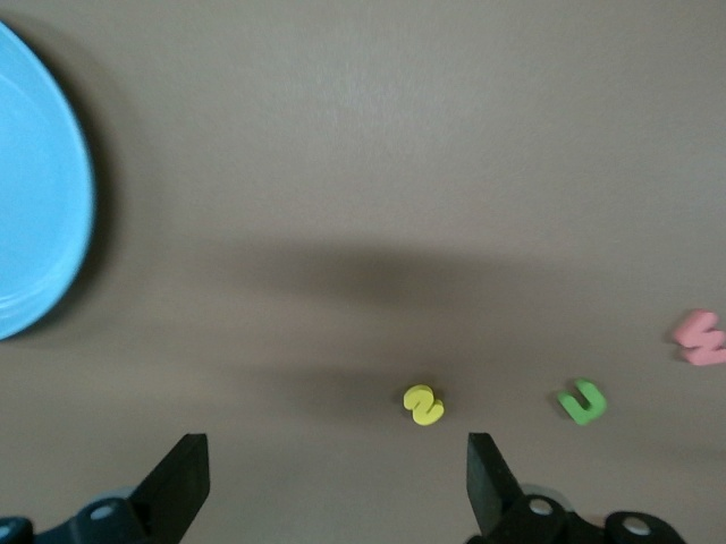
- Report the horizontal and vertical correction that brings the gripper in line with the blue plate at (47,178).
A) left 17.4 cm, then down 11.1 cm
B) left 17.4 cm, then up 11.1 cm
C) right 17.4 cm, then down 11.1 cm
D) right 17.4 cm, then up 11.1 cm
- B
- How far must you still advance to be level with the blue plate?
A) 9.7 cm
B) 16.4 cm
C) 5.8 cm
- A
